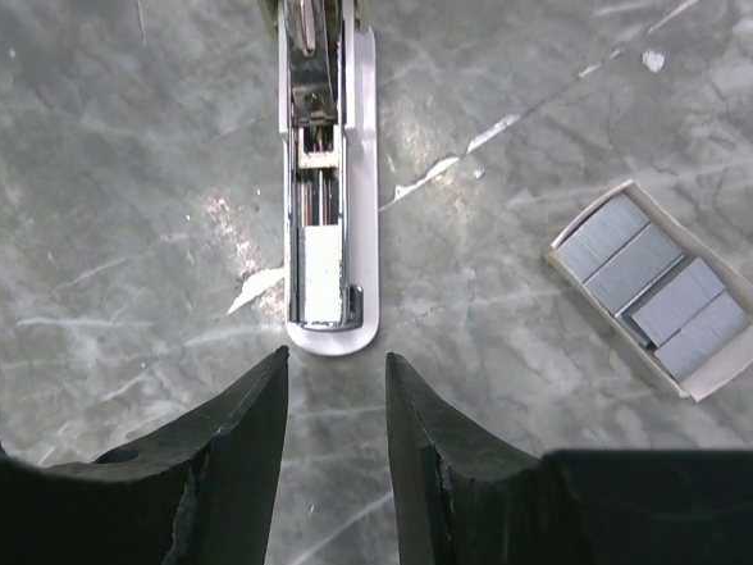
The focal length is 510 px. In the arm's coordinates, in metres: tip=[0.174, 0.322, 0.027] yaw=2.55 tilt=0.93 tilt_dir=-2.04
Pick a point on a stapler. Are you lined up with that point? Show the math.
Stapler: pixel (327, 76)
Where the gripper would land if it went straight down: (344, 363)
Offset right in the picture: about 0.002 m
Offset up in the picture: about 0.078 m
Picture right, in the arm's axes = (cos(yaw), sin(yaw)) = (cos(2.55), sin(2.55)) = (-0.830, 0.558)
Picture up, in the arm's axes = (-sin(yaw), cos(yaw)) = (-0.558, -0.830)
Move = offset right * picture right + offset up * picture up = 0.002 * (-0.830, 0.558) + 0.078 * (-0.558, -0.830) = (-0.045, -0.064) m
Target = tip + move = (0.174, 0.322) + (-0.045, -0.064) = (0.129, 0.258) m
Length of the move = sqrt((-0.045)^2 + (-0.064)^2) = 0.078 m
Lined up (within 0.02 m)? 0.078 >= 0.02, so no
